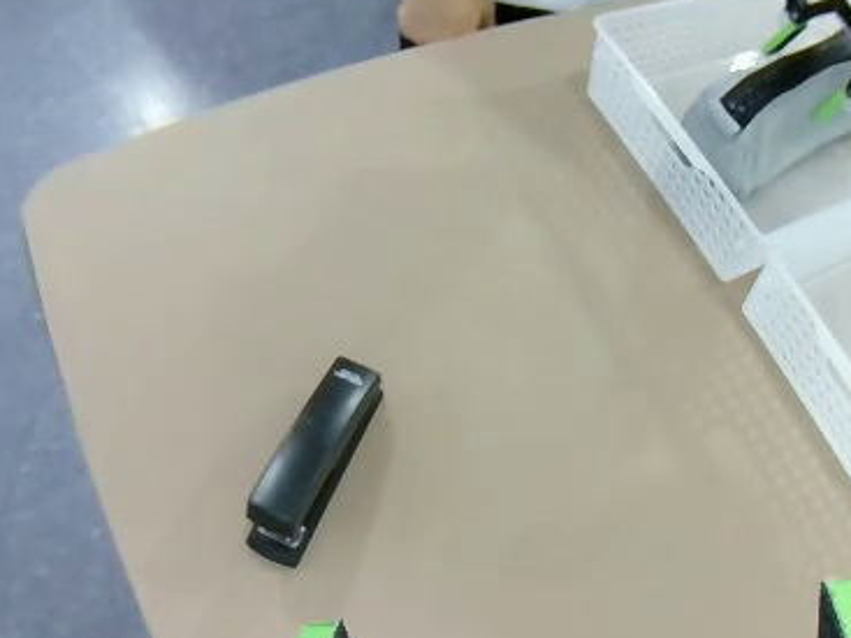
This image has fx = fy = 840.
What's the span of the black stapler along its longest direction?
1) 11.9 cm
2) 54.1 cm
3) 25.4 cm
1
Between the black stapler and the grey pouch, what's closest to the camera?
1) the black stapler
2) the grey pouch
1
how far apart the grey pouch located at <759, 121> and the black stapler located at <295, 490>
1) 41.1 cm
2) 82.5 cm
1
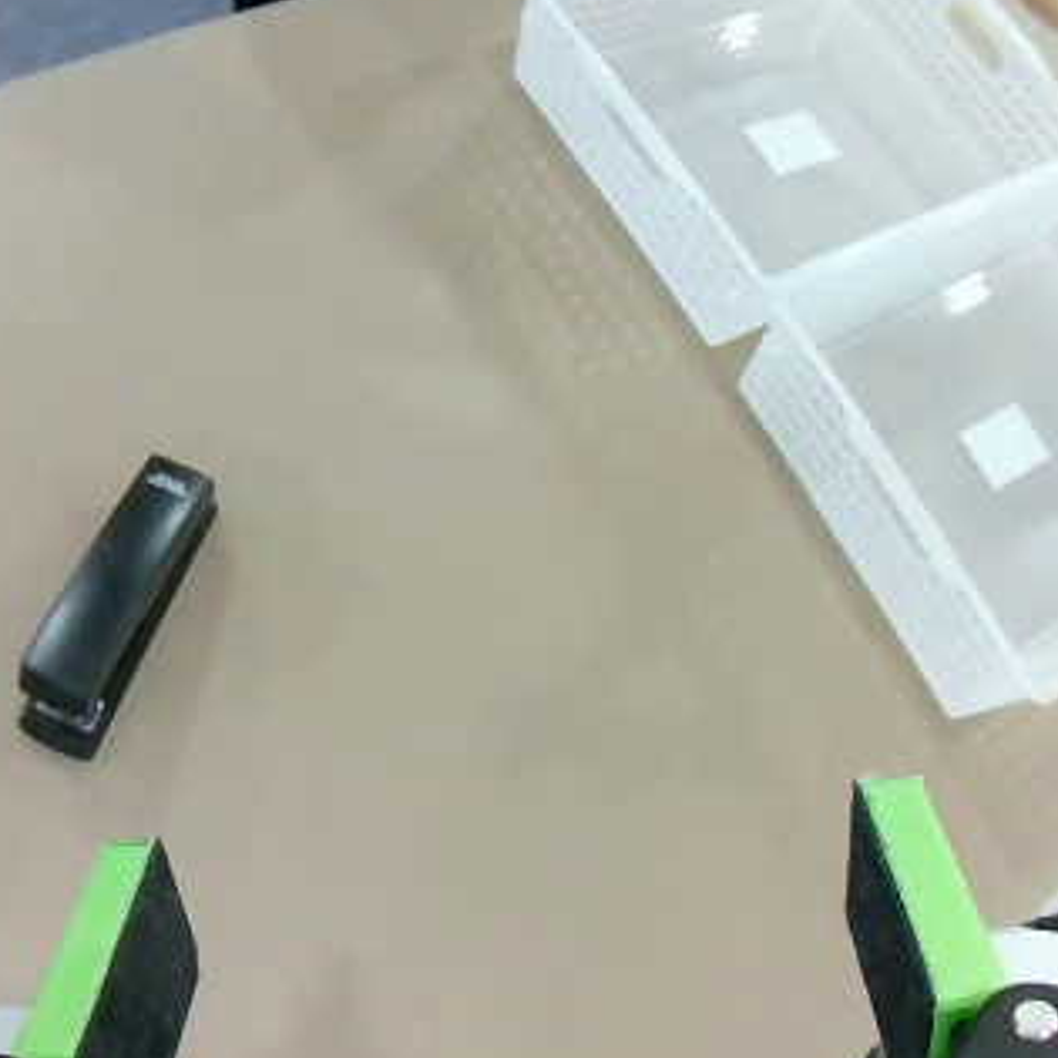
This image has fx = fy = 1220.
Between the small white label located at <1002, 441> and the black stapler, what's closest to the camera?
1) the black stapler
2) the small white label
1
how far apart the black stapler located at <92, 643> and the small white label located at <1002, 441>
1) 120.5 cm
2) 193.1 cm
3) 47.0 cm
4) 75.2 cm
3
